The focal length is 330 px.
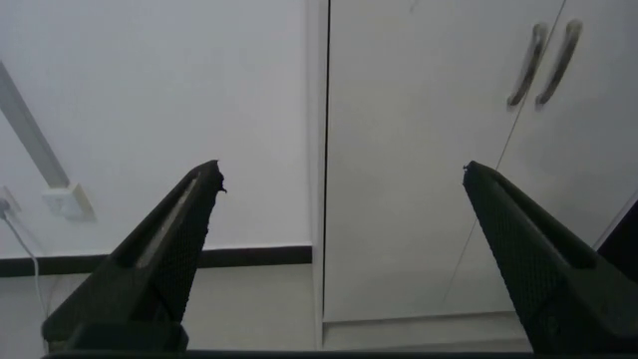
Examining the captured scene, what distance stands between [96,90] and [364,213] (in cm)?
45.2

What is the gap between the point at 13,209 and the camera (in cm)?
59.9

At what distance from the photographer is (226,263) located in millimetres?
699

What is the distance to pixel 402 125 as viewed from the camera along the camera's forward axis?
1.054ft

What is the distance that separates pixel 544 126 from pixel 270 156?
404 mm

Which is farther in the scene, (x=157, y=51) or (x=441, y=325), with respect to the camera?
(x=441, y=325)

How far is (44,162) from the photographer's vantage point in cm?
53.9

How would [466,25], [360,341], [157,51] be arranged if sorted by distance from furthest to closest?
[360,341] → [157,51] → [466,25]

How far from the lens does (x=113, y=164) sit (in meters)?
0.56

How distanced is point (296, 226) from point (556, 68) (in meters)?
0.50

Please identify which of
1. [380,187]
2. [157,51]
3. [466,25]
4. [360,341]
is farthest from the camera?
[360,341]

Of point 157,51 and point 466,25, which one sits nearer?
point 466,25

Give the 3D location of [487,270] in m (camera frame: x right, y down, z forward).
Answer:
(0.256, 0.129, 0.482)

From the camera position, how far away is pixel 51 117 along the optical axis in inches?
20.09

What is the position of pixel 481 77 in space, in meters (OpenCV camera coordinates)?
(0.154, -0.101, 0.300)

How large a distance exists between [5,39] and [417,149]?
1.903 ft

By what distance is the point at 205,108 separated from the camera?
52.2 cm

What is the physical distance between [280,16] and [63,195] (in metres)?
0.49

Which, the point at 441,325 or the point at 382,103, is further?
the point at 441,325

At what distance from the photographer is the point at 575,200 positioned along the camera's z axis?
39.7 centimetres

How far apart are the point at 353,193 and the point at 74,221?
57.8 cm

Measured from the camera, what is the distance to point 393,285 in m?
0.48

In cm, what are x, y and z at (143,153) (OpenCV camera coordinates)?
(-30.3, -5.5, 55.6)
